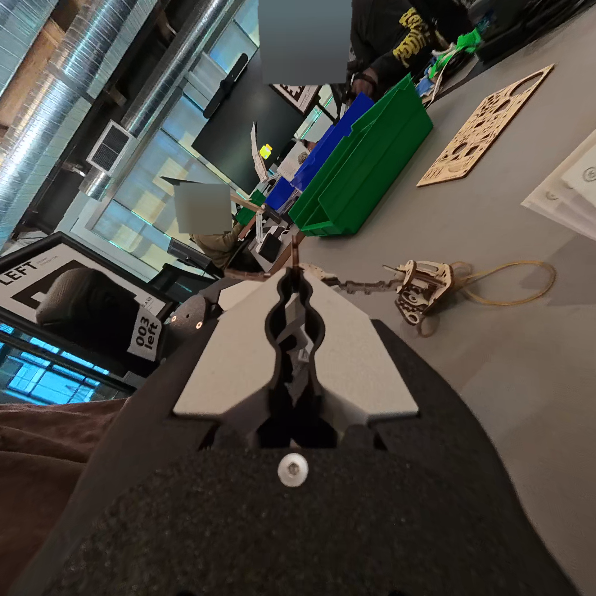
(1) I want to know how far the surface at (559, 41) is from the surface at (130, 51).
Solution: approx. 482.5 cm
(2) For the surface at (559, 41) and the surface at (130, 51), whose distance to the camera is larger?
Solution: the surface at (130, 51)
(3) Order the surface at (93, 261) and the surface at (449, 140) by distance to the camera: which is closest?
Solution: the surface at (449, 140)
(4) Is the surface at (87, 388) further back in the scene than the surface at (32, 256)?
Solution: yes
